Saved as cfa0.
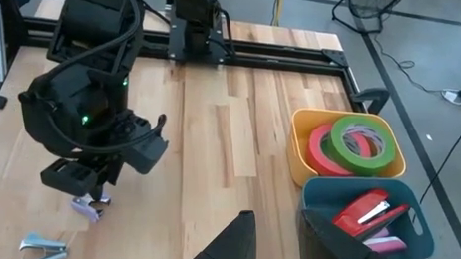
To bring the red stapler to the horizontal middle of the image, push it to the left.
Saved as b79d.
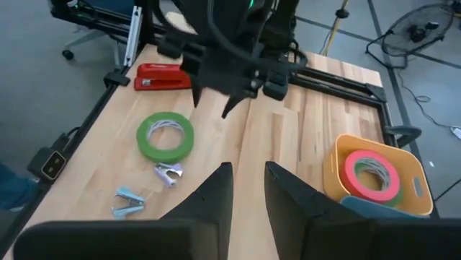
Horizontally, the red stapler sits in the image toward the left.
